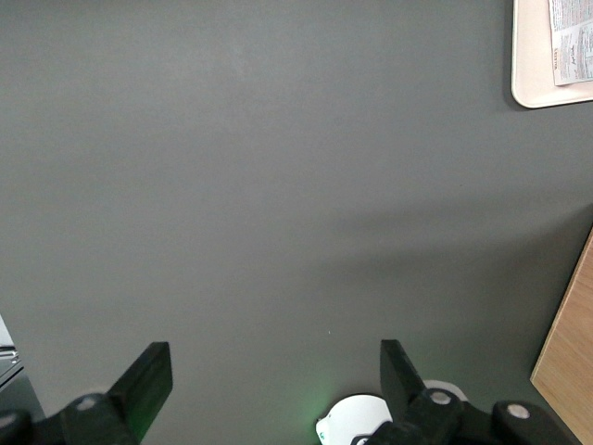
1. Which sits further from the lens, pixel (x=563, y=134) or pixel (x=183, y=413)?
pixel (x=183, y=413)
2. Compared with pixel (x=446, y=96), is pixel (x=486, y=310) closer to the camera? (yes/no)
no
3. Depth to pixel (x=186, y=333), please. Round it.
70 cm
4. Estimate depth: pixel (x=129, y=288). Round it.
67 cm
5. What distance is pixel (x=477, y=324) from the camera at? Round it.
65 cm
